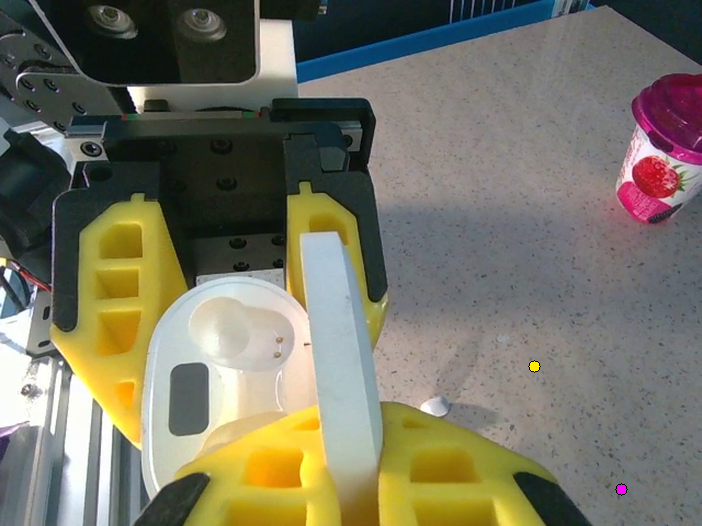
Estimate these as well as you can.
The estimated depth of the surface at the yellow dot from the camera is 34 centimeters.
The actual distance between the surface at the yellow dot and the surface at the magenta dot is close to 10 centimeters.
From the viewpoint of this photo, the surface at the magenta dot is 29 centimeters away.
